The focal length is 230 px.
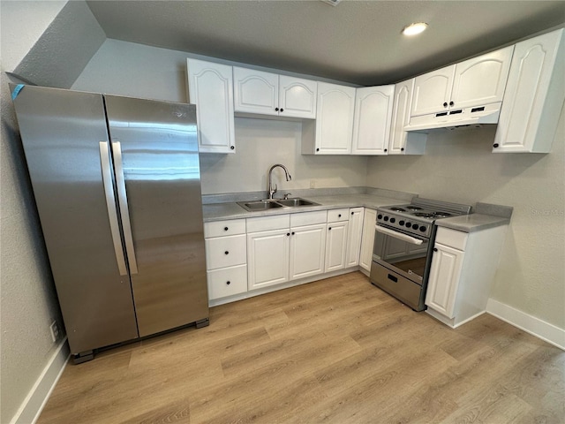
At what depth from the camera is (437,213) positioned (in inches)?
90.2

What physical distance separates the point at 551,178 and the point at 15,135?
368 centimetres

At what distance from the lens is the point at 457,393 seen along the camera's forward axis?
1439mm

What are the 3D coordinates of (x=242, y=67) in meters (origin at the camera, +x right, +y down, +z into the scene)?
(-0.41, -1.47, 2.35)

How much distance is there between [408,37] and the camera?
1.89 m

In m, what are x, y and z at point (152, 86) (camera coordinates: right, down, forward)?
(-1.23, -1.18, 2.17)

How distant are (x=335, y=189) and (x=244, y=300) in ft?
6.23

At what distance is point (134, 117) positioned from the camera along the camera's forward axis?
1.45 meters

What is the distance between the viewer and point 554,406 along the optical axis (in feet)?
4.49

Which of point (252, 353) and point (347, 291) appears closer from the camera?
point (252, 353)

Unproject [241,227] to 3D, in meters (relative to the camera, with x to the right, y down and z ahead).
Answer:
(-0.38, 0.14, 2.14)

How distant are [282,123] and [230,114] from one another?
793 mm

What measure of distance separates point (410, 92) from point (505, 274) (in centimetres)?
196

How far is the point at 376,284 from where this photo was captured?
2627 mm

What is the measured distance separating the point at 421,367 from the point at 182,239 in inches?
76.4

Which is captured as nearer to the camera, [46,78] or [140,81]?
[46,78]

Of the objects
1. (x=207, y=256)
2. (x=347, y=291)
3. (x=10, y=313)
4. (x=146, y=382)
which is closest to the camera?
(x=10, y=313)

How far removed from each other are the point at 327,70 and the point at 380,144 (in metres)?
1.04

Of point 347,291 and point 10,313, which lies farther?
point 347,291

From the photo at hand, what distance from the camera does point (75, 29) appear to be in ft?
5.05

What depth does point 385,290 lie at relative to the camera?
252 cm

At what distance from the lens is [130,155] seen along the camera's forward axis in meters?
1.47

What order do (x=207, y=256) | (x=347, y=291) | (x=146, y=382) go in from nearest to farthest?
(x=146, y=382) < (x=207, y=256) < (x=347, y=291)
